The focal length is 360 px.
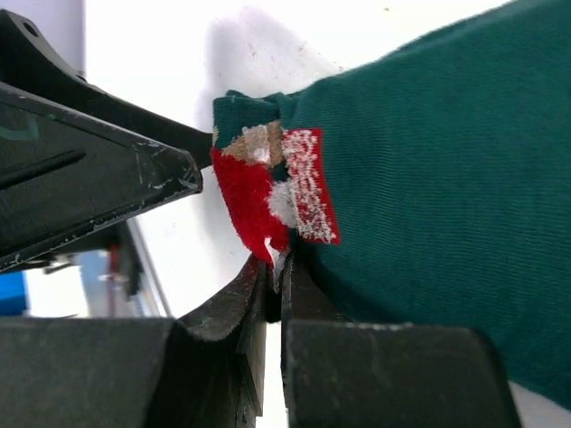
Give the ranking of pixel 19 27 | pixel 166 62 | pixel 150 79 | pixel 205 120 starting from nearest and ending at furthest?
pixel 19 27 → pixel 205 120 → pixel 166 62 → pixel 150 79

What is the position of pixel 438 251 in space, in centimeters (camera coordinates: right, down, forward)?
(3.7, 0.9, 8.6)

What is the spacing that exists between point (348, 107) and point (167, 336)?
0.273 feet

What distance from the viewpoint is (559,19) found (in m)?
0.062

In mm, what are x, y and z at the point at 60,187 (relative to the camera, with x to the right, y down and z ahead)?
(-71, -8, 112)

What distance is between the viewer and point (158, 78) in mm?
275

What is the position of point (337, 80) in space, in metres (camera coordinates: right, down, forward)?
(0.016, -0.040, 0.106)

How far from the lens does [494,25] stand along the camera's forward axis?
71 millimetres

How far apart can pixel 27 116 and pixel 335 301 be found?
0.364ft

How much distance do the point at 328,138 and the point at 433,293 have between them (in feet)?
0.172

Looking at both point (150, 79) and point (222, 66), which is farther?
point (150, 79)

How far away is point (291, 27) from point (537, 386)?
0.460ft

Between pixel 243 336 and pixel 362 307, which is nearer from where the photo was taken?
pixel 243 336

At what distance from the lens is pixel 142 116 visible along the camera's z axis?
17.4 cm

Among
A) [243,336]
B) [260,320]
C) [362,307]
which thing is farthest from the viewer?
[362,307]

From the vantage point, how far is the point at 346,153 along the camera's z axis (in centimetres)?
10.2

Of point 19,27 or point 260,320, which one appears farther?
point 19,27

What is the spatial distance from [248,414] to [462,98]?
0.085 metres

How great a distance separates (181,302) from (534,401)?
255 mm

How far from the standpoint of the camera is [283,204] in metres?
0.127

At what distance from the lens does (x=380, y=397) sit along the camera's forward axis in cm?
2.9

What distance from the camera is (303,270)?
115mm

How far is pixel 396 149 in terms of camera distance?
0.090 metres
